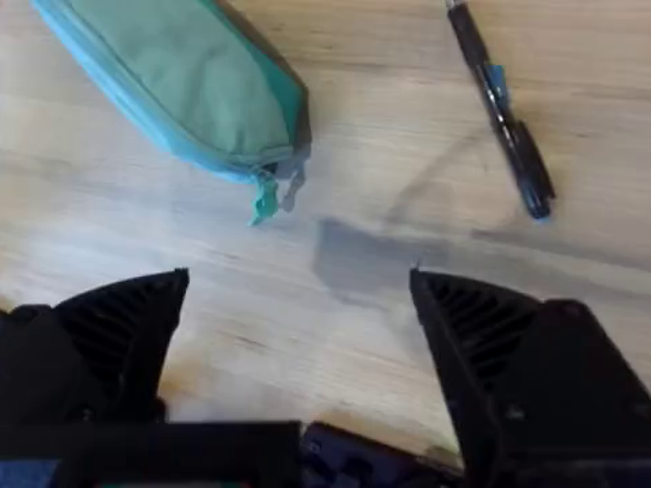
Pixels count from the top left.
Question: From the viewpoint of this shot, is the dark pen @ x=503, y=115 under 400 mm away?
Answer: Yes.

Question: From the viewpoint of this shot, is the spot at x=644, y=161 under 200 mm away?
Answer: No.

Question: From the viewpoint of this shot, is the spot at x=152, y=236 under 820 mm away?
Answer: Yes.

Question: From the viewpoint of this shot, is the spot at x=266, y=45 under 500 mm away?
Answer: Yes.

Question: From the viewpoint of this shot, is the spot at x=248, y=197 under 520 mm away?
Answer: Yes.

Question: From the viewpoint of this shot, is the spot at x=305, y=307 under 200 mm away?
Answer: No.

